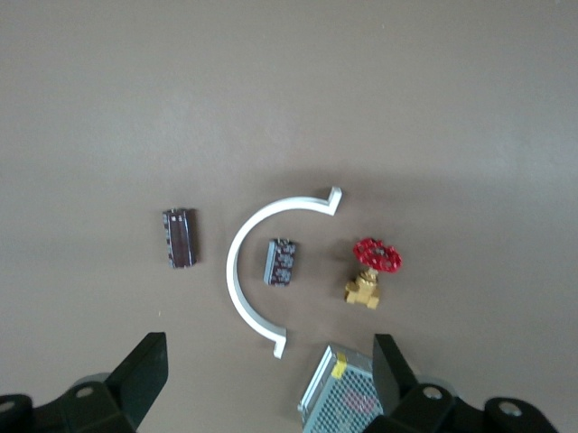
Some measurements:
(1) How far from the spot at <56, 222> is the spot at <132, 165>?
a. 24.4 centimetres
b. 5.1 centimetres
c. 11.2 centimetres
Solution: c
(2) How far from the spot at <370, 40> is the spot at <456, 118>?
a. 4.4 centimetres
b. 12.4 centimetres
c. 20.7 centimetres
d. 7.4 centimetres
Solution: b
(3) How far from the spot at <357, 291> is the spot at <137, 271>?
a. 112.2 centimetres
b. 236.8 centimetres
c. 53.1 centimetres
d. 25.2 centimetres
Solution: d
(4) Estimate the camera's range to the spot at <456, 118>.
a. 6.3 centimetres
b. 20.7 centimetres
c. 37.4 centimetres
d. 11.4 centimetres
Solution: c
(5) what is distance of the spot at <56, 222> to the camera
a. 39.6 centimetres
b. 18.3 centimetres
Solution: a
